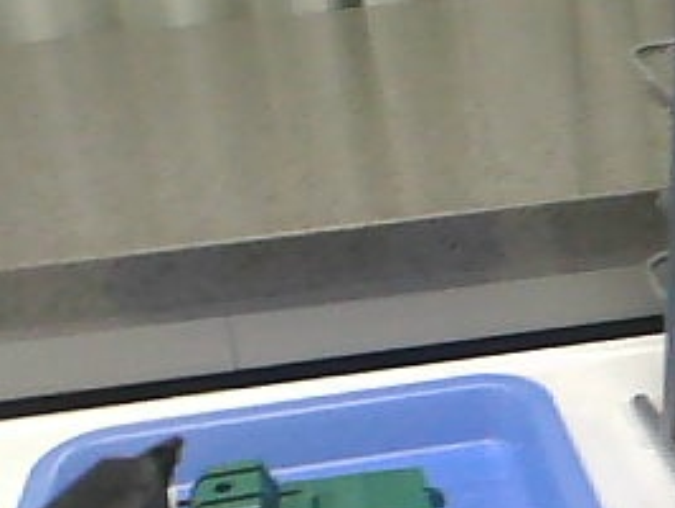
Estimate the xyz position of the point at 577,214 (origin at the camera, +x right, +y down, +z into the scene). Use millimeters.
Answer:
(141, -23, 720)

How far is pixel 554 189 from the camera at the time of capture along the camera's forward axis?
73.3 cm

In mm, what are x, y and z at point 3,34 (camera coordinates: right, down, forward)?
(-328, -218, 1270)

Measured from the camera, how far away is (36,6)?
4.017 feet

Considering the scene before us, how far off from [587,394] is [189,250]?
243mm

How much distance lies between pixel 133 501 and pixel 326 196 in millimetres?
673

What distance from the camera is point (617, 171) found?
74.9cm

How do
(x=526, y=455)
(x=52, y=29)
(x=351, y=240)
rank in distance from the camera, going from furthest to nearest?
(x=52, y=29)
(x=351, y=240)
(x=526, y=455)

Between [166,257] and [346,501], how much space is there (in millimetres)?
224

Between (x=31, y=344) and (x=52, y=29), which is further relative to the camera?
(x=52, y=29)

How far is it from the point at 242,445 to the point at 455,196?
0.20 meters

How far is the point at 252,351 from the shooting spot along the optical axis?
0.76 meters

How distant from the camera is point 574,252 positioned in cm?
73.3

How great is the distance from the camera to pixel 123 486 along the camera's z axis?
0.10 meters

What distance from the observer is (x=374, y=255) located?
732 mm

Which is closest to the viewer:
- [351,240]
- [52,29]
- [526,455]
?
[526,455]

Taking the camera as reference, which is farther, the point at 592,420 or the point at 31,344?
the point at 31,344

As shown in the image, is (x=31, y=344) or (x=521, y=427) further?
(x=31, y=344)

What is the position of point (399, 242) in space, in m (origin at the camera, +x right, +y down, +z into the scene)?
(0.036, -0.007, 0.728)

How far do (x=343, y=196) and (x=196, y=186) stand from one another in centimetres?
10.7

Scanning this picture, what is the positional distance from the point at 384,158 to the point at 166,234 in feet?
0.53

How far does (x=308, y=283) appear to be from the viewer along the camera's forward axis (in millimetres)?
739

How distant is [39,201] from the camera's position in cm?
83.1
